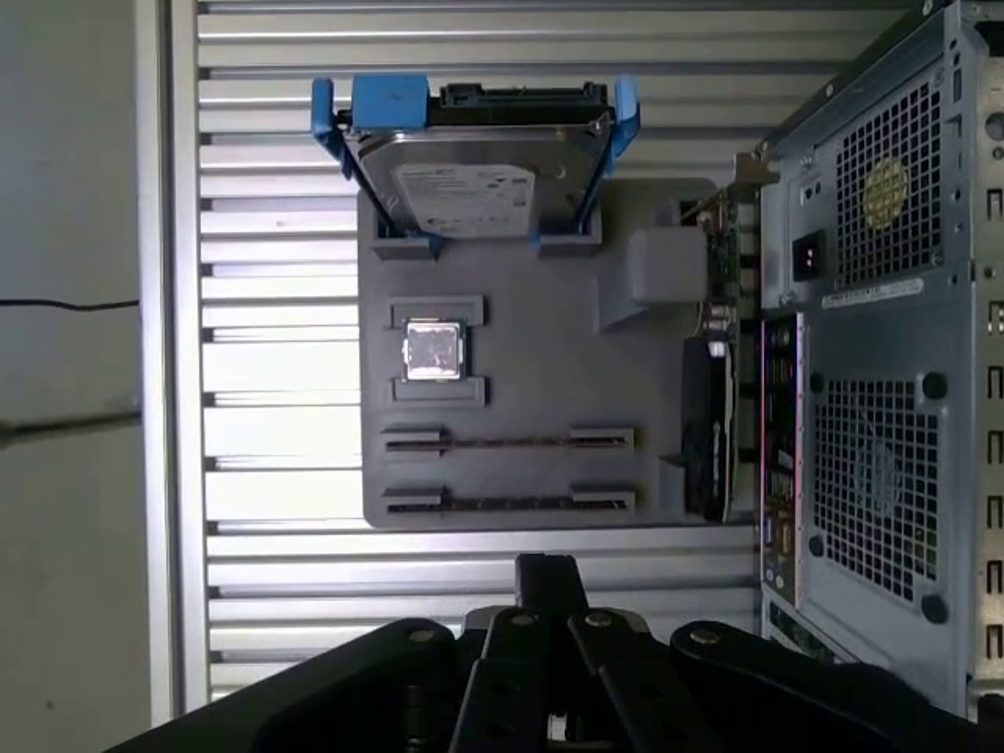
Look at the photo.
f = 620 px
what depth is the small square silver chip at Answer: About 357 millimeters from the camera.
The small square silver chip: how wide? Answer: Looks like 34 millimeters.
